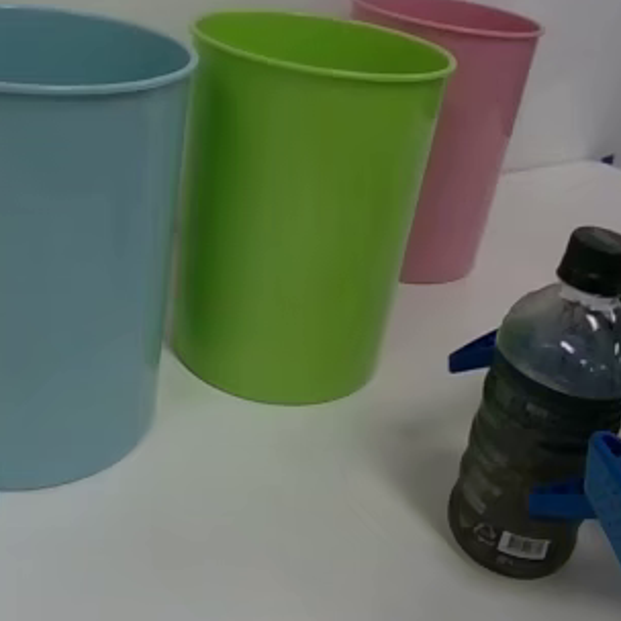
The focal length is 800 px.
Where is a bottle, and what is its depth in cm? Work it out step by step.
Location: (544, 425)
Endpoints: (485, 380), (619, 424)
Size in the image = √((619 − 485)² + (424 − 380)²) = 141 px
Real size ≈ 5.8 cm
Depth = focal length × real size / size in the image = 800 × 5.8 / 141 = 32.9 cm
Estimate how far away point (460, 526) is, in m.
0.395
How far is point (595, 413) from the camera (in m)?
0.330
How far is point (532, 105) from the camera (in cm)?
88.7
